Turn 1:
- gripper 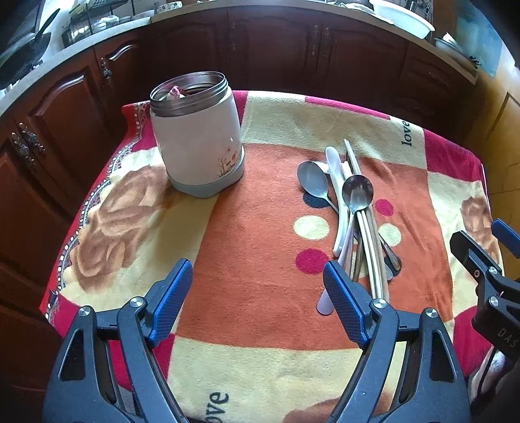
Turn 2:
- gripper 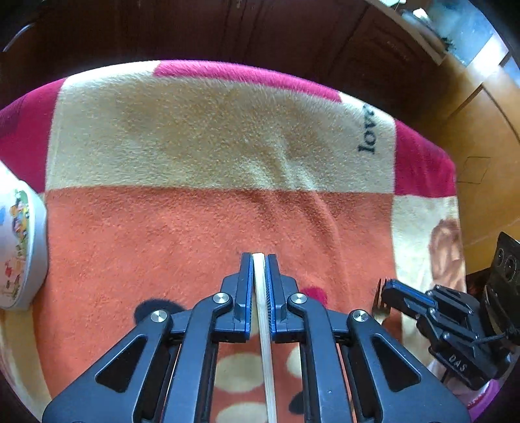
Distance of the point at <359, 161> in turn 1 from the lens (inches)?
10.9
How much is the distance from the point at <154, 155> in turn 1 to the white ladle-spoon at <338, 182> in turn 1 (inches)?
11.0
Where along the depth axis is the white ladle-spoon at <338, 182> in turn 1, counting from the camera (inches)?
9.1
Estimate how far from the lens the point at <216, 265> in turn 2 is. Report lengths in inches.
4.9
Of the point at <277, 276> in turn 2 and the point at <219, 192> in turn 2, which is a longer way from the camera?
point at <219, 192> in turn 2
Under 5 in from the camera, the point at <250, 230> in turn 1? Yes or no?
No
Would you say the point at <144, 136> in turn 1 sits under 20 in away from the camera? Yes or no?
Yes
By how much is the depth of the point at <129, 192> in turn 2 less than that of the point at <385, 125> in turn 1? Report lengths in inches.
6.0
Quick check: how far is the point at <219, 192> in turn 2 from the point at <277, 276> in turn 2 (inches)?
2.9
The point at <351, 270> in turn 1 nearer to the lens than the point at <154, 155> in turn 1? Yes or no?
Yes
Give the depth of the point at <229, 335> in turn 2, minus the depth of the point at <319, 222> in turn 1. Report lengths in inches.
-6.2
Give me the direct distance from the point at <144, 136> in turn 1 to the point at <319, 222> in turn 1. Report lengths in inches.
13.5
